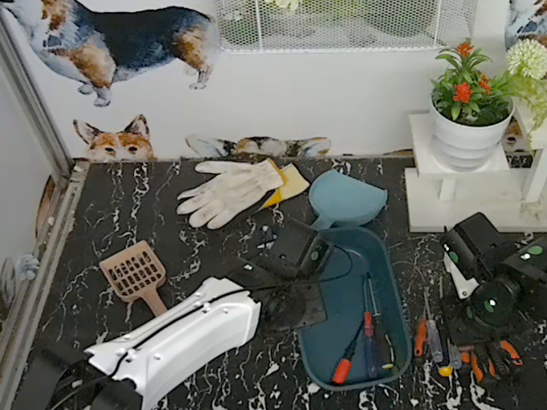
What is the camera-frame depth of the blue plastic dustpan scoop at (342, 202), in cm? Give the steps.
Edges: (308, 188), (377, 215)
Physical size ≈ 14.5 cm
Size in pixels = sqrt((377 - 308)^2 + (215 - 188)^2) = 74 px
Focal length ≈ 610 px
Depth = focal length * physical size / size in pixels = 610 * 14.5 / 74 = 119.5 cm
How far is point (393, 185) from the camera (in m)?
1.201
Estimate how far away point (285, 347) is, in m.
0.973
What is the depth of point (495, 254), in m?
0.705
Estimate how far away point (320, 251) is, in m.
0.732
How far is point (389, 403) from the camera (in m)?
0.915
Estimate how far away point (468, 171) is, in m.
0.996
